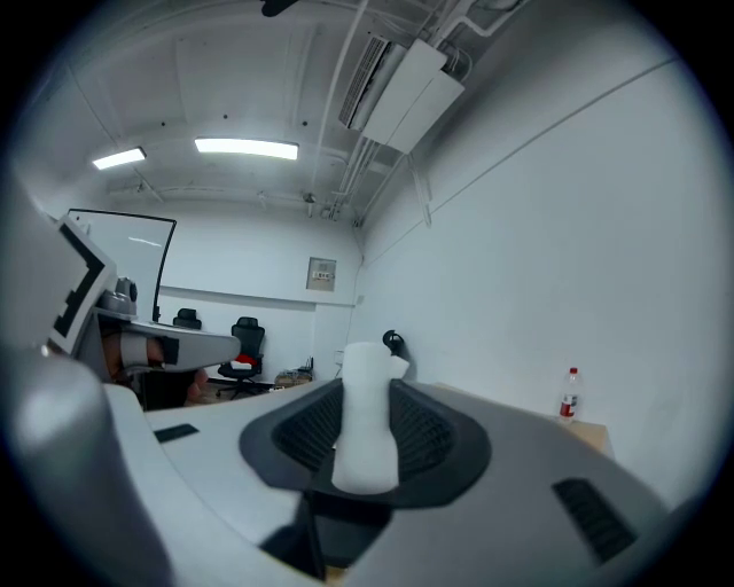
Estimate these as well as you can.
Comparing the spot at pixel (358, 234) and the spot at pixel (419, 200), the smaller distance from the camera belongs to the spot at pixel (419, 200).
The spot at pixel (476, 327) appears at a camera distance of 0.97m.
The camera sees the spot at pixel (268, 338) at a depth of 2.63m.
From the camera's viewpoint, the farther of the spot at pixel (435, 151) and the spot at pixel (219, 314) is the spot at pixel (219, 314).
